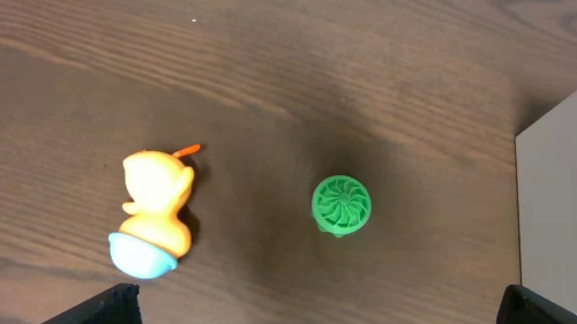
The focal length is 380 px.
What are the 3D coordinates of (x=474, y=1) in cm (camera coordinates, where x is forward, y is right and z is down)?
(46.5, 23.8, -20.5)

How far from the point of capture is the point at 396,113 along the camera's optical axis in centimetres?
39.1

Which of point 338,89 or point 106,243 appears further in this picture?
point 338,89

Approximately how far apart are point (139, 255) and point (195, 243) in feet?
0.18

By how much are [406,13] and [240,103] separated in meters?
0.24

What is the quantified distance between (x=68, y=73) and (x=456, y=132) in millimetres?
400

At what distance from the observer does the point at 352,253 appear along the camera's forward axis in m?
0.33

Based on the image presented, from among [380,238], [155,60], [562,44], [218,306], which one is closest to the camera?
[218,306]

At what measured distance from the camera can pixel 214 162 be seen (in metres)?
0.36

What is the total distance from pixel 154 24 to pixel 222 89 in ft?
0.37

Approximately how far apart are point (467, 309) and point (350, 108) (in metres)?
0.22

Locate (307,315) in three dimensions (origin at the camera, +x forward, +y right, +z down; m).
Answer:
(0.306, 0.016, 0.127)

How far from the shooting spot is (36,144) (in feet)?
1.17

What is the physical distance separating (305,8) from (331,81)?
10.5 centimetres

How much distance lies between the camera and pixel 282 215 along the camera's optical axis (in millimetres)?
340

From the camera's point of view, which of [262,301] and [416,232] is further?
[416,232]

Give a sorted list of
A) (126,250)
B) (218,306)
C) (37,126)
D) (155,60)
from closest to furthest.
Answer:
(126,250) → (218,306) → (37,126) → (155,60)

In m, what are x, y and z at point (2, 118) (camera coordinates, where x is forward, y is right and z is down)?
(0.365, -0.265, -0.040)

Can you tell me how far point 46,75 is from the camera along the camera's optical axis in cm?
38.7

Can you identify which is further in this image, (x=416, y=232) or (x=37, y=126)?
(x=37, y=126)

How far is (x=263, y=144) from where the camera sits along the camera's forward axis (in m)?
0.37

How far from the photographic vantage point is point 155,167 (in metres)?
0.31

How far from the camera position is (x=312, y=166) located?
0.36 metres
